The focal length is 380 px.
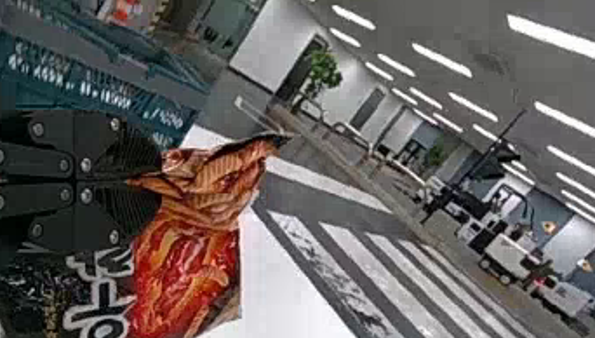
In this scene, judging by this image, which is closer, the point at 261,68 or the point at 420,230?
the point at 420,230

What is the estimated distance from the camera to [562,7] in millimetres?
3302

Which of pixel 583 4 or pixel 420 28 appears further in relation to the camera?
pixel 420 28

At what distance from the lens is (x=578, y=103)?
4.888 metres

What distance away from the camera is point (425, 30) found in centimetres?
608.1

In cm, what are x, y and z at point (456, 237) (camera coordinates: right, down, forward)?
(335.2, 145.8, 810.9)

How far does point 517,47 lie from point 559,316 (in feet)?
18.713

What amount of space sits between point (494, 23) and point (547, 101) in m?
1.861

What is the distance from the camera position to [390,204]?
269.95 inches

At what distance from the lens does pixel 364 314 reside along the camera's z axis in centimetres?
251.3

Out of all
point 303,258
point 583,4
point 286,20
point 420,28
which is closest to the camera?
point 303,258

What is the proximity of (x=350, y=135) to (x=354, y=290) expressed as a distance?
292.31 inches

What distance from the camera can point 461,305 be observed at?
420.3cm

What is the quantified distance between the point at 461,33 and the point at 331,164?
295.3 cm

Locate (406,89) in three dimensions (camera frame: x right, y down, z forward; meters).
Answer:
(2.844, -2.083, 10.141)

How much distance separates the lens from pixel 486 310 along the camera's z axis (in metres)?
4.715

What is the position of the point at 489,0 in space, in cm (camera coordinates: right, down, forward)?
(196.3, -172.1, 398.6)

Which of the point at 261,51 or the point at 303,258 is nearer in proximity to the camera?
the point at 303,258

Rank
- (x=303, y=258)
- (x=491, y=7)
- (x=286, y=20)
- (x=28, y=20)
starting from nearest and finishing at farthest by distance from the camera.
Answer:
(x=28, y=20), (x=303, y=258), (x=491, y=7), (x=286, y=20)

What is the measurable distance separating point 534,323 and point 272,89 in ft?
25.398

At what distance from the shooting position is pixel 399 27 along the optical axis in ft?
22.504

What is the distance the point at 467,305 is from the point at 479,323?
294 mm

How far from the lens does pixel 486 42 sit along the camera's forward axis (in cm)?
499.1
